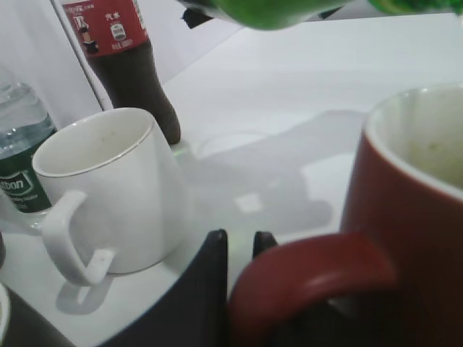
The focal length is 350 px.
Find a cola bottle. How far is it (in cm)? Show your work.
Position in the image: (110, 30)
Endpoints: (99, 78), (153, 59)
Apparent size = √((153 - 99)² + (78 - 59)²) = 57 px
Real size ≈ 5.3 cm
Distance from the camera = focal length × real size / apparent size = 350 × 5.3 / 57 = 32.5 cm
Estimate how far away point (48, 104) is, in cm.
41.0
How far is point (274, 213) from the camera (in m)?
0.26
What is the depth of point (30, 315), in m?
0.14
